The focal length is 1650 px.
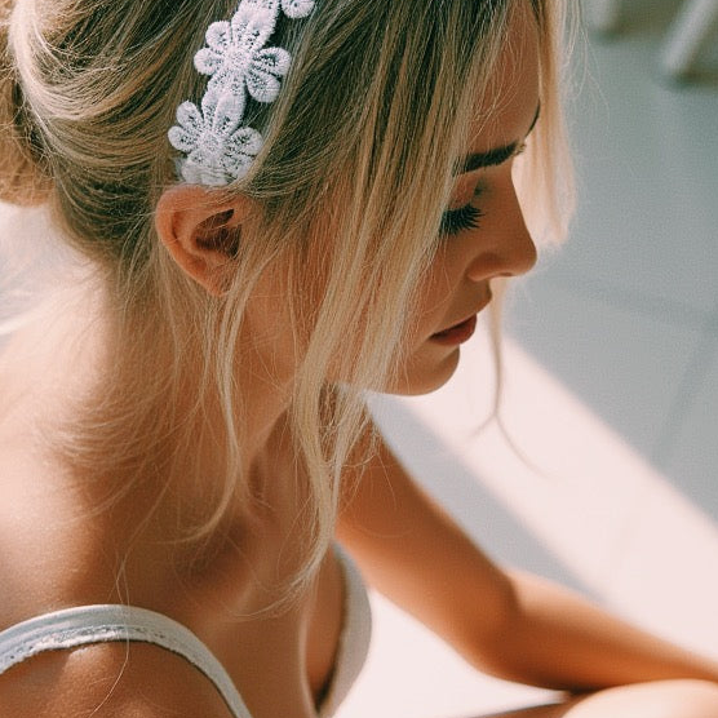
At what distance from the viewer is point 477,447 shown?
1853 mm

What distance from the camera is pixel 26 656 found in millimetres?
847

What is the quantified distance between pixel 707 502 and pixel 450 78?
105 cm

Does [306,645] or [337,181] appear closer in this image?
[337,181]

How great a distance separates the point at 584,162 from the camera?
7.50 feet

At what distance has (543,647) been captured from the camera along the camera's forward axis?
1306mm

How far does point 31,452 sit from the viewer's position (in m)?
0.93

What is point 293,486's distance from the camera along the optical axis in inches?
43.7

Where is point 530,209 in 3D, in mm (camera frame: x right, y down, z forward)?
(116, -101, 1125)

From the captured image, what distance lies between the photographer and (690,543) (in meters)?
1.75

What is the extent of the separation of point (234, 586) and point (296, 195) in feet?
0.88

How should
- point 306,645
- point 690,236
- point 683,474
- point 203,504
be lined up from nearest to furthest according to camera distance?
point 203,504
point 306,645
point 683,474
point 690,236

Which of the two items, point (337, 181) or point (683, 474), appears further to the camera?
point (683, 474)

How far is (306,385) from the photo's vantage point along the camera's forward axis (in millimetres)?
907

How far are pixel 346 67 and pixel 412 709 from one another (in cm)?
90

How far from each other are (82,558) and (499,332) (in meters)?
0.41

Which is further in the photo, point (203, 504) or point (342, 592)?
point (342, 592)

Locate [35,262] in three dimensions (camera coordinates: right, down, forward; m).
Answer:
(-0.24, -0.07, 1.21)

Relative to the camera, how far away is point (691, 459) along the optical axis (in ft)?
6.08

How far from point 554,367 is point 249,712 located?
39.6 inches

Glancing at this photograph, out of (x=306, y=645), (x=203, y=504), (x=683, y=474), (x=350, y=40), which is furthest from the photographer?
(x=683, y=474)

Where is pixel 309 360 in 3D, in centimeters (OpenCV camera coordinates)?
(-3, 0, 89)

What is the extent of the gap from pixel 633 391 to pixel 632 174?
1.46ft
